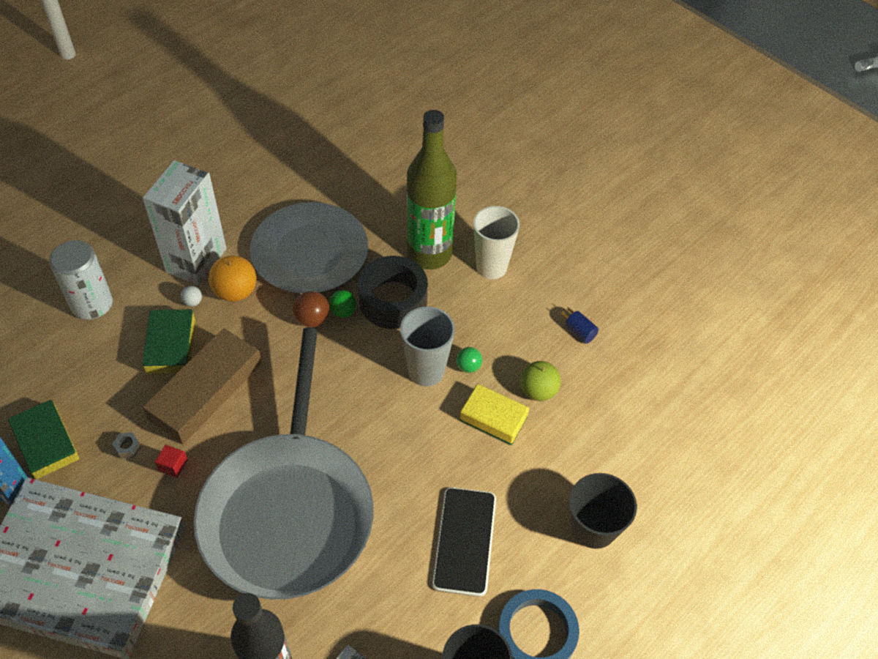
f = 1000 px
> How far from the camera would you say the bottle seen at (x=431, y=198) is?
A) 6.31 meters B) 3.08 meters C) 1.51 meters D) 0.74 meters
C)
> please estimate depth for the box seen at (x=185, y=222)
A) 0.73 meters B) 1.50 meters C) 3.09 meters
B)
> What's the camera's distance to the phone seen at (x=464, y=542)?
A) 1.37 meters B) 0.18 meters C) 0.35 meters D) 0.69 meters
A)
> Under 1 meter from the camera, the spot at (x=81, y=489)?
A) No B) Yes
A)
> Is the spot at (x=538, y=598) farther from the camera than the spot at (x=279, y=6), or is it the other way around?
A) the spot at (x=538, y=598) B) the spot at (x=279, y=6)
B)
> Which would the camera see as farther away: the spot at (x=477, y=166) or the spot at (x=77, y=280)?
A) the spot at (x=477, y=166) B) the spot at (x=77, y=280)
A)
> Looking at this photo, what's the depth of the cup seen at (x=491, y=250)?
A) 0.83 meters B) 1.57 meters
B)
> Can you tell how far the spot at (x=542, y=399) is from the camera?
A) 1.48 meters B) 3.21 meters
A)
